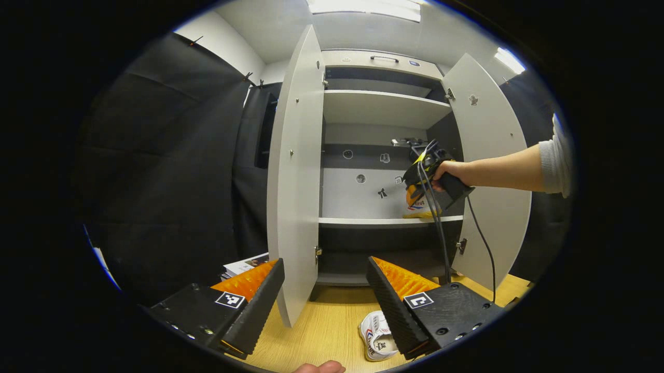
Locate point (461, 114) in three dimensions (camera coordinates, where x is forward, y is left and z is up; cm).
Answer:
(35.4, -41.9, 26.8)

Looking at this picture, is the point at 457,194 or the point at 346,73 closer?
the point at 457,194

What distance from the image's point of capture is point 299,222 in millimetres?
256

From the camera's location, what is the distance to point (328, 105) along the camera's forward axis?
520 mm

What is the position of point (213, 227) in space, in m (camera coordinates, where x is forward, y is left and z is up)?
(0.662, 0.584, -0.221)

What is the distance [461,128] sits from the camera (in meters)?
0.370

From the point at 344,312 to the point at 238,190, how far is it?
0.830 metres

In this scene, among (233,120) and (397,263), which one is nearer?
(397,263)

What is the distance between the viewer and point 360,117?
0.606 meters

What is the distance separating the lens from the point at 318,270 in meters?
0.440

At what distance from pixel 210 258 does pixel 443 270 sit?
0.988 meters

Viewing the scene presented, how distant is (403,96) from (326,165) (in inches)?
16.97

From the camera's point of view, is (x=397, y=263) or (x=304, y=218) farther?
(x=397, y=263)

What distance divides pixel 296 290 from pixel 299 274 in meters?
0.033

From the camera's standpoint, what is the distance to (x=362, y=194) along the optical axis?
684mm

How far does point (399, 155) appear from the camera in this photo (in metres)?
0.665

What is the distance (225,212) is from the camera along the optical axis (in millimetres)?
746
